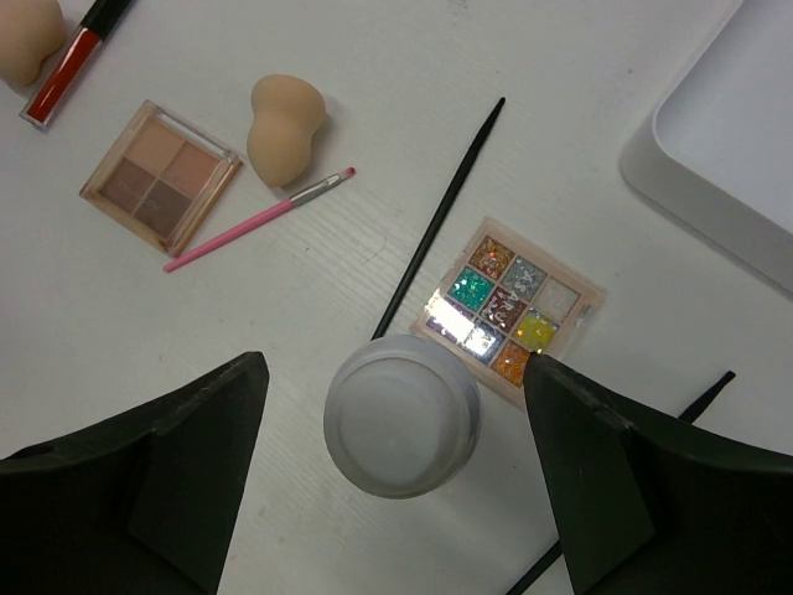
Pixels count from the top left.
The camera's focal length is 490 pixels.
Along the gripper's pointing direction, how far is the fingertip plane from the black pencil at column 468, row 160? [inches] 5.6 inches
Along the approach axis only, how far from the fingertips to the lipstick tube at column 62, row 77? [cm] 20.1 centimetres
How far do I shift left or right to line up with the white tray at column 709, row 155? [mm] 161 millimetres right
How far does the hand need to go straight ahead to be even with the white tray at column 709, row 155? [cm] 13.5 centimetres
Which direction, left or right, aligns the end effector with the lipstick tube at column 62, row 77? Left
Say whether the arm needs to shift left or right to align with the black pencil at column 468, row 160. Right
